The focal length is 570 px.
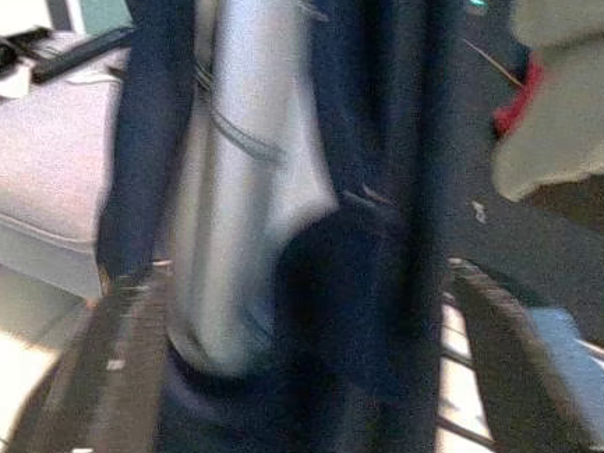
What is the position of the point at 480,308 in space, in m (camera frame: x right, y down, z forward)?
(0.030, 0.014, 0.099)

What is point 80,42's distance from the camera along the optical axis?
3.418 ft

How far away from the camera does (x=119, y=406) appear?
75mm

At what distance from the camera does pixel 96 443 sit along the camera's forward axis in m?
0.068

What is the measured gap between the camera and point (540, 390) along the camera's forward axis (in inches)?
3.13

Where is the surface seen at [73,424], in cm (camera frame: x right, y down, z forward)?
(-2.8, 2.5, 6.9)

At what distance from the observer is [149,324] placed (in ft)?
0.297

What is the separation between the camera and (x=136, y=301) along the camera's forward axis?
0.089 m

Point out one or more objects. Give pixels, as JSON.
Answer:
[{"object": "cloth", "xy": [279, 222]}]

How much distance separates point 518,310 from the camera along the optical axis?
0.294 ft

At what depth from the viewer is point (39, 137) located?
88.9cm
